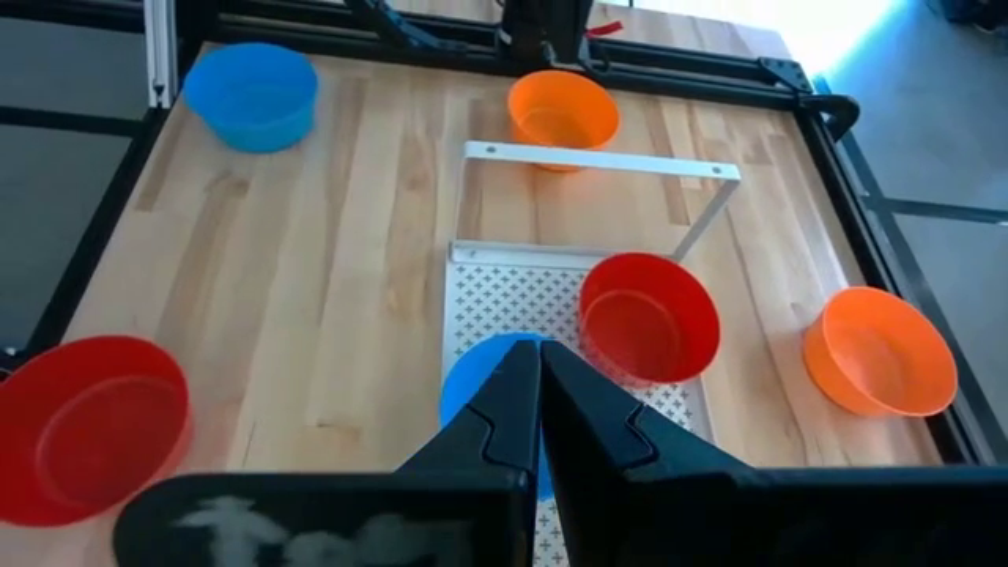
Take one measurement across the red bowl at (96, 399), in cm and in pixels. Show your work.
Real span: about 11.3 cm
Opposite edges: (96, 337), (96, 514)
Span in pixels = 514 - 337 = 177 px
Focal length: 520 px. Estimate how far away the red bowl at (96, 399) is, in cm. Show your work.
Depth = focal length * real span / span in pixels = 520 * 11.3 / 177 = 33.2 cm
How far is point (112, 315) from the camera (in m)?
0.40
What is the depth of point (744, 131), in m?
0.63
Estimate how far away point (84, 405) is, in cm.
35.7
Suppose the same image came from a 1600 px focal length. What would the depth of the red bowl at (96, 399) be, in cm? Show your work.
Depth = focal length * real span / span in pixels = 1600 * 11.3 / 177 = 102.1 cm
